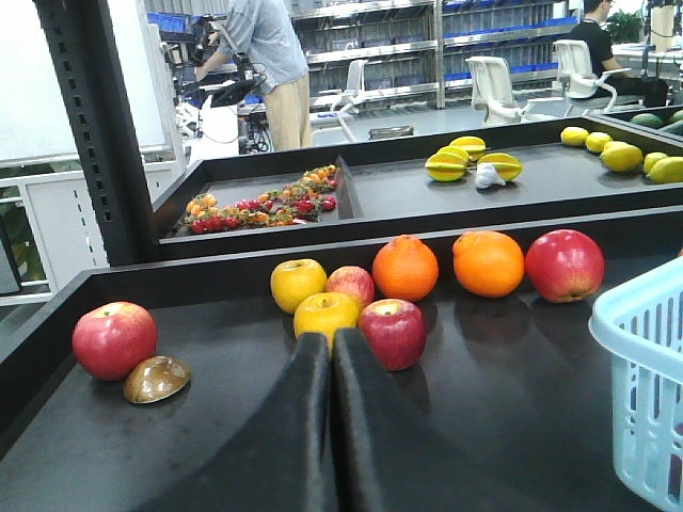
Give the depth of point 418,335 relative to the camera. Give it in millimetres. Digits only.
595
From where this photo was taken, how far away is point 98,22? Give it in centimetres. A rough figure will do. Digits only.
75
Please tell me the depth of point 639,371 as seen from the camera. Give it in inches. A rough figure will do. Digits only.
15
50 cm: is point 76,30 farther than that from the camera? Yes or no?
Yes
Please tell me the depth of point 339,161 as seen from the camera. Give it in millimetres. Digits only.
1480
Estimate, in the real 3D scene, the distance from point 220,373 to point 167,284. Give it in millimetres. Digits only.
233
